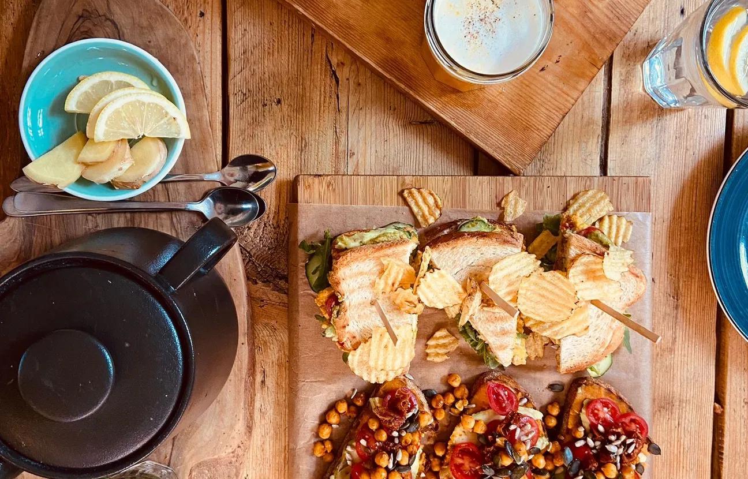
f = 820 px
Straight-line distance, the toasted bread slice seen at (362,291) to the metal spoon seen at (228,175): 10.5cm.
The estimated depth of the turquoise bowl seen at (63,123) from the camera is 45.5cm.
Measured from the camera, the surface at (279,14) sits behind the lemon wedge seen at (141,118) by 7.3cm.
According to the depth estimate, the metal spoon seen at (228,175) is 48.1cm from the camera.
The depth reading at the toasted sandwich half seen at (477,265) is 48.6cm.
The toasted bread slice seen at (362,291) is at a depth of 48.5cm.
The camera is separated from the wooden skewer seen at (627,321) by 45.6cm.
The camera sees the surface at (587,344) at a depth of 49.4cm.
